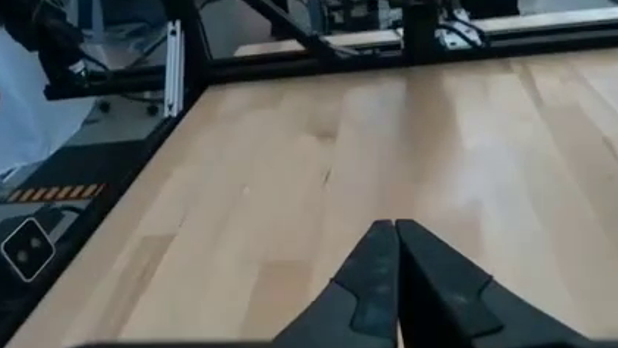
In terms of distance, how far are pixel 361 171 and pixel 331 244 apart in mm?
113

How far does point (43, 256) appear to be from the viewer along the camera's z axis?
439mm

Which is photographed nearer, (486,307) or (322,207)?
(486,307)

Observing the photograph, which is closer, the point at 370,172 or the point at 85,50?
the point at 370,172

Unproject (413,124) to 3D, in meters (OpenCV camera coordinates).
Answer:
(0.125, -0.060, 0.566)

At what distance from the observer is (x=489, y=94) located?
59.6cm

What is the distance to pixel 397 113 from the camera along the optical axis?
59.5cm

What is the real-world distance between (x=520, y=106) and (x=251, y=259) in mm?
368

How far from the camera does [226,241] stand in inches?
17.36

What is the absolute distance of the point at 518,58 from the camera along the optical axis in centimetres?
68.1

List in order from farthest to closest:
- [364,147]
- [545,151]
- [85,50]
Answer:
1. [85,50]
2. [364,147]
3. [545,151]

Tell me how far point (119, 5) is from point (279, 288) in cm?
318.6

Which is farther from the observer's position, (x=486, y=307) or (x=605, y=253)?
(x=605, y=253)

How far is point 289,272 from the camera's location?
39.3 centimetres

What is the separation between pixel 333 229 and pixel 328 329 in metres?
0.369

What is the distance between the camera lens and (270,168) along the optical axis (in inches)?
21.11

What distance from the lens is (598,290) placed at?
0.322 metres

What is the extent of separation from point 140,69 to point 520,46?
0.626 m

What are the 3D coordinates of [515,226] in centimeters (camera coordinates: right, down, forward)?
(17.3, 4.4, 38.8)

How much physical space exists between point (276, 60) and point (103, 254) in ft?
1.498

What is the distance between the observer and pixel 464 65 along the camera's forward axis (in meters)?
0.688

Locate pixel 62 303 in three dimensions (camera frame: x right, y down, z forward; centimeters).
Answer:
(-20.4, 10.7, 41.1)

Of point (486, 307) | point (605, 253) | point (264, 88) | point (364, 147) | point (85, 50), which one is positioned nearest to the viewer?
point (486, 307)
